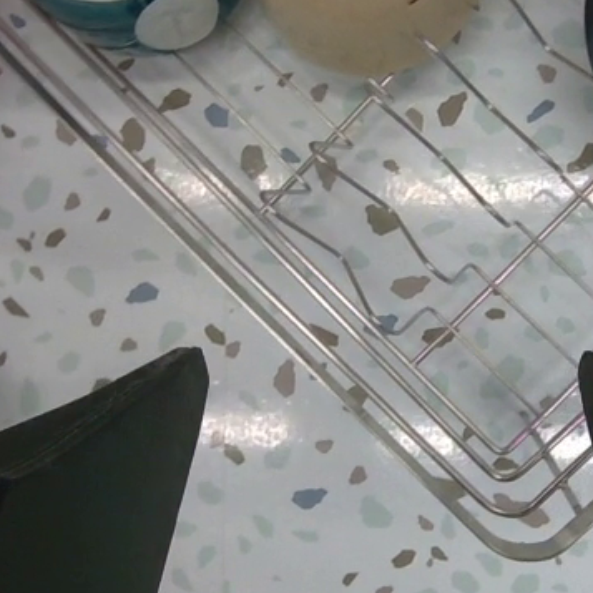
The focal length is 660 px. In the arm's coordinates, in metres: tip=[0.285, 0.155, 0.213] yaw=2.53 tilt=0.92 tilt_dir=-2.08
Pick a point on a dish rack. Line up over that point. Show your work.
Dish rack: pixel (507, 495)
Where the gripper would land: (442, 334)
Gap right in the picture ≈ 0.034 m
Gap up in the picture ≈ -0.086 m
Picture right, in the arm's axes = (cos(yaw), sin(yaw)) = (cos(2.53), sin(2.53)) = (-0.819, 0.574)
Picture up, in the arm's axes = (-sin(yaw), cos(yaw)) = (-0.574, -0.819)
Move = gap right × picture right + gap up × picture up = 0.034 × (-0.819, 0.574) + (-0.086) × (-0.574, -0.819) = (0.022, 0.090) m
Target = tip + move = (0.285, 0.155) + (0.022, 0.090) = (0.307, 0.245) m
Length of the move = √(0.022² + 0.090²) = 0.093 m
Lined up before moving (within 0.02 m)? 0.093 ≥ 0.02, so no
